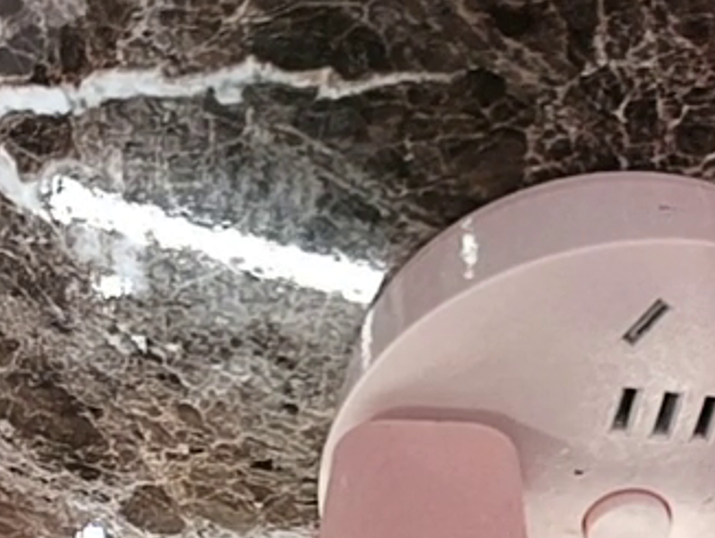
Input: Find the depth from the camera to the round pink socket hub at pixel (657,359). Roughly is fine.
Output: 10 cm
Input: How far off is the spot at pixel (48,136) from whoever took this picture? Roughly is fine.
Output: 13 cm
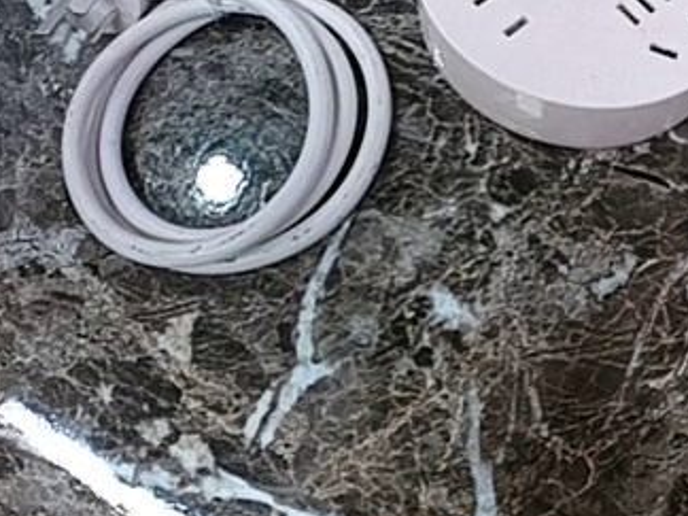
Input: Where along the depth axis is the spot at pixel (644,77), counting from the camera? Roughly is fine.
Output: 17 cm
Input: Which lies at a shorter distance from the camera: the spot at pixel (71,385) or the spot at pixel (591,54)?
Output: The spot at pixel (591,54)
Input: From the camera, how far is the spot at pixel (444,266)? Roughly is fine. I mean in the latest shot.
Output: 20 cm
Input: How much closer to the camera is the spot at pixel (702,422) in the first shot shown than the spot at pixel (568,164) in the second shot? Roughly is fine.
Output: 10 cm
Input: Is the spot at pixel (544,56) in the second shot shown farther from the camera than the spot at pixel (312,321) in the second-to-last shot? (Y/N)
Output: Y
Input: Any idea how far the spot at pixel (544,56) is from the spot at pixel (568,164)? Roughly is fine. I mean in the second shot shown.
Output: 4 cm
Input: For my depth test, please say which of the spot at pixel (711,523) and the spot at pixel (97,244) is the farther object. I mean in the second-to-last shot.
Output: The spot at pixel (97,244)
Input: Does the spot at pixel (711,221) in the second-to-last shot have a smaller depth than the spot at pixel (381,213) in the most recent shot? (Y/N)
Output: Y
